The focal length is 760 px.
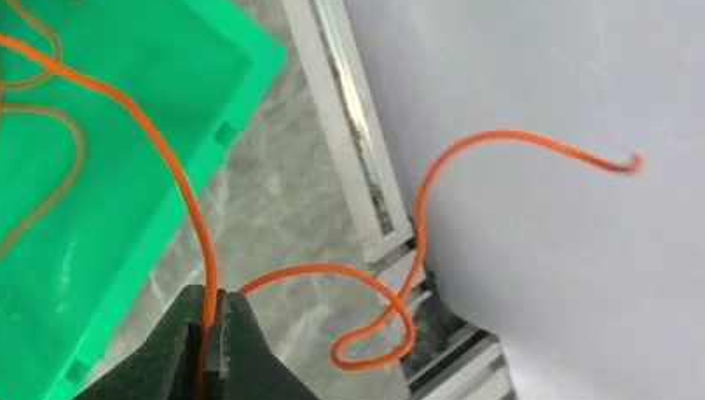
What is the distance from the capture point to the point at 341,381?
0.41 metres

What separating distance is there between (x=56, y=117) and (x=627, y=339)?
28.6cm

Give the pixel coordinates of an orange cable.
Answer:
(16, 46)

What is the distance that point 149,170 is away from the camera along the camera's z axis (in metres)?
0.25

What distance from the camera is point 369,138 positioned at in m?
0.41

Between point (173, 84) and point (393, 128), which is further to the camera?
point (393, 128)

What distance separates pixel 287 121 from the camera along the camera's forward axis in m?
0.35

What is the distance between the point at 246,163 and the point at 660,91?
16.9cm

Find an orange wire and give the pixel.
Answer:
[522, 137]

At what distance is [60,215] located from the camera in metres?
0.28

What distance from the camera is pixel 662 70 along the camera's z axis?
0.29 m

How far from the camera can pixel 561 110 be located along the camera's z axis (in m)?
0.34

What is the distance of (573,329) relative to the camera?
414 millimetres

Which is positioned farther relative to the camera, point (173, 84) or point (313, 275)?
point (313, 275)

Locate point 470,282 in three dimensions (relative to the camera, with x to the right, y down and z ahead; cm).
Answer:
(6.7, 4.8, 46.1)

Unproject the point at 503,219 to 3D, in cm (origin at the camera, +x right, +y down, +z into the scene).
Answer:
(7.6, 1.0, 40.7)

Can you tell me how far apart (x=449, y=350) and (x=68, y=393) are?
29.2 cm

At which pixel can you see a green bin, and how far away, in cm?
(231, 32), 23.7 cm

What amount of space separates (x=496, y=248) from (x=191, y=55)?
22.7cm

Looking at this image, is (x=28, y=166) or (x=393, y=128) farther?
(x=393, y=128)
